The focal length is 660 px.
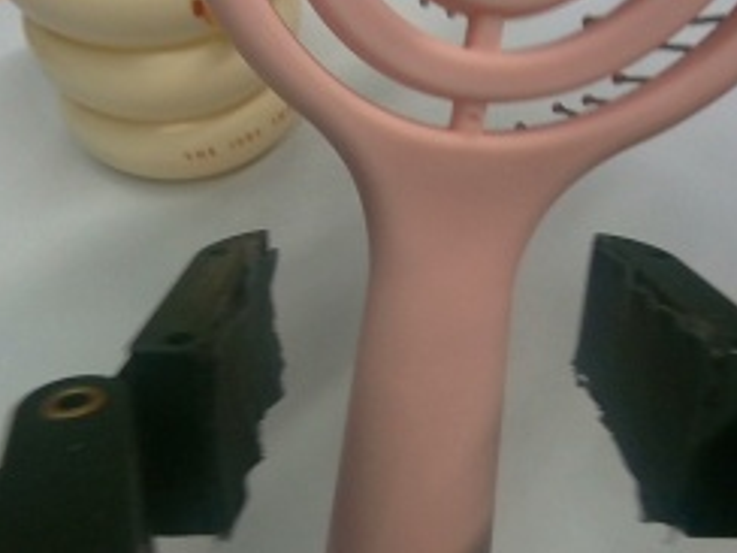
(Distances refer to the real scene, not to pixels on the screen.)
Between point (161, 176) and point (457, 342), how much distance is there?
19.7 cm

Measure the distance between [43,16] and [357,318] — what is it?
0.469 ft

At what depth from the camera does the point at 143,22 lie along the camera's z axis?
201 millimetres

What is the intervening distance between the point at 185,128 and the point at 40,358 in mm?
96

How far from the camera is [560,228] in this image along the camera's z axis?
0.851ft

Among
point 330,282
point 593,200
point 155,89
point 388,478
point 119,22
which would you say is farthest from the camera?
point 593,200

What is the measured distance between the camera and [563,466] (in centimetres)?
20.8

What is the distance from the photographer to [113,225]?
0.26 meters

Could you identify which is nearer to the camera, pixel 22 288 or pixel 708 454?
pixel 708 454

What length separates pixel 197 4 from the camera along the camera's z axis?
0.20 meters

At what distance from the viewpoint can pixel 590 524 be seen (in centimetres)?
19.9

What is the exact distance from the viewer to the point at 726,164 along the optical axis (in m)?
0.28

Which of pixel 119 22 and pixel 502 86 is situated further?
pixel 119 22

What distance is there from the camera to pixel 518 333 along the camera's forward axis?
0.766ft

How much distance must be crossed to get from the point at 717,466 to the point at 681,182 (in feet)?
0.74

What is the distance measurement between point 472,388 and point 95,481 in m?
0.05

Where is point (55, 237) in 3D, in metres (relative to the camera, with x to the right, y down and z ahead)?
(-0.121, -0.015, 0.254)

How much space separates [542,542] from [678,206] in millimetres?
148

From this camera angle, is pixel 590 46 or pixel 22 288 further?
pixel 22 288

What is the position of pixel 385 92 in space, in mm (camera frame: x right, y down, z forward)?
(8, -85, 301)

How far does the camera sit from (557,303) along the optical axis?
0.789 feet

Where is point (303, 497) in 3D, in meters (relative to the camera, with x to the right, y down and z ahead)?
(-0.020, 0.067, 0.202)

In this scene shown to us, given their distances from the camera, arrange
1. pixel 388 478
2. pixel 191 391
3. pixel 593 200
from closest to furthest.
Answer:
1. pixel 191 391
2. pixel 388 478
3. pixel 593 200
